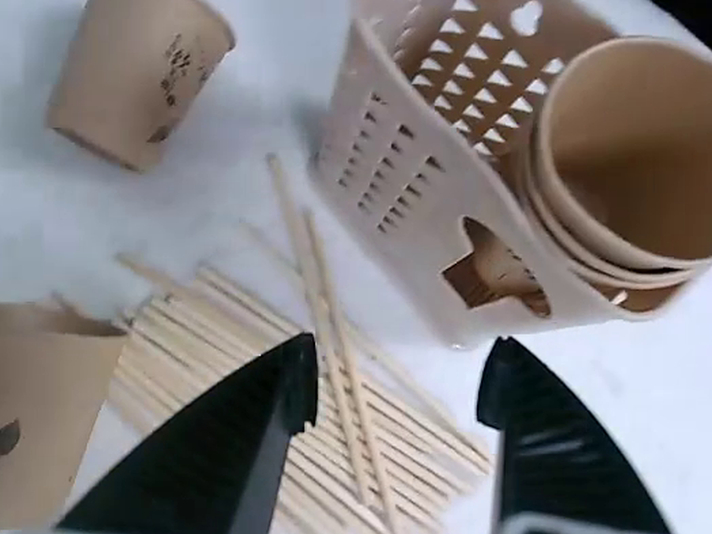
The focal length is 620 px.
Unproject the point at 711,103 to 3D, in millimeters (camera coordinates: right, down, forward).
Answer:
(114, -53, 203)

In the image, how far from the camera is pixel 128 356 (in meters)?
0.315

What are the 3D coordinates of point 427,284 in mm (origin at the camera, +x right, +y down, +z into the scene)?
(37, 9, 318)

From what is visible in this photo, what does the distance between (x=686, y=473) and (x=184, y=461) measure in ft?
1.135

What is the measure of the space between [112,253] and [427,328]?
176mm

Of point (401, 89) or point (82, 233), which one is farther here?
point (82, 233)

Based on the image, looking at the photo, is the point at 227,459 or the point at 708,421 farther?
the point at 708,421

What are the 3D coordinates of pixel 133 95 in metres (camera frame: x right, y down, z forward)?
(-0.106, -0.082, 0.293)

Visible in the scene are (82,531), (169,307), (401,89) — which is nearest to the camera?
(82,531)

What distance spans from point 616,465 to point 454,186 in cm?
14.3

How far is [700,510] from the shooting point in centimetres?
35.0

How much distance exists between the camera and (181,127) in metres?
0.350

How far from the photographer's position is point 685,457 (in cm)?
35.6

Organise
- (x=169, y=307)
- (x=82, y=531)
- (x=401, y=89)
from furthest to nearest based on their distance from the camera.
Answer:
1. (x=169, y=307)
2. (x=401, y=89)
3. (x=82, y=531)

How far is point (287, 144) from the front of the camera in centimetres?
35.9

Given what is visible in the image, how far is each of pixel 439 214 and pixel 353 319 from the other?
109 millimetres

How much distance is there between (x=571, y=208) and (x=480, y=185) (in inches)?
1.37

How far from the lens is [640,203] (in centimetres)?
23.7

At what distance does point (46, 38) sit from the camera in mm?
348

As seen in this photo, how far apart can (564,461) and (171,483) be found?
2.36 inches

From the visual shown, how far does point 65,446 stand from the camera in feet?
0.843

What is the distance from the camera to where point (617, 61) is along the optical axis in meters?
0.202

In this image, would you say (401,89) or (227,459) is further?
(401,89)
